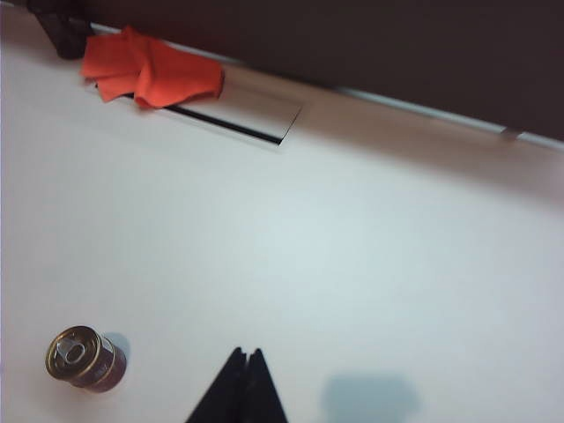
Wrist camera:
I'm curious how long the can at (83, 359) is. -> 8.4 cm
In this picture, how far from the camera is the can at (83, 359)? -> 39.9 cm
